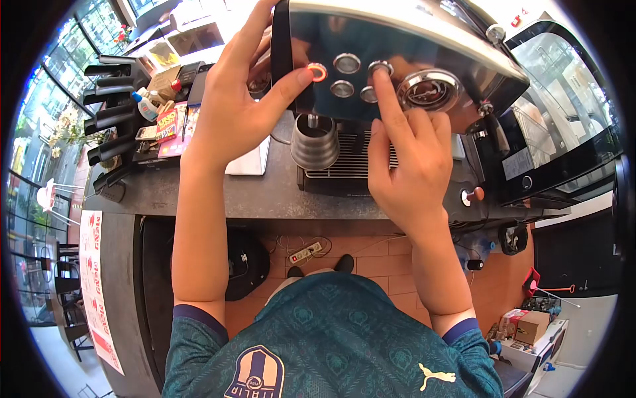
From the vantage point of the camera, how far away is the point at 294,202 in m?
0.559

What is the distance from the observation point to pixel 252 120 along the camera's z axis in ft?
0.482

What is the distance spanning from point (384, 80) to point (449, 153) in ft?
0.305

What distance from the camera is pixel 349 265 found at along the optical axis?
1.314 meters

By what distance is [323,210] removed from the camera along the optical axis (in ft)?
1.823

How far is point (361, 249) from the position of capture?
4.556 ft

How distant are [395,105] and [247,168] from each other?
18.07 inches

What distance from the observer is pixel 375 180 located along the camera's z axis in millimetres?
186

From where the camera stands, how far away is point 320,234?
1.378 m

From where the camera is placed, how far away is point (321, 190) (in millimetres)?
463

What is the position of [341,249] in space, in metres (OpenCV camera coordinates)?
(0.160, 0.294, 1.377)

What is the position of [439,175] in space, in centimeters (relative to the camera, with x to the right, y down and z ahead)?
(10.9, -2.9, 15.9)

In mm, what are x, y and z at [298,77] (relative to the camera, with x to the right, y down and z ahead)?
(-17, -110, 147)

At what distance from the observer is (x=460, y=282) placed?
23.0 cm
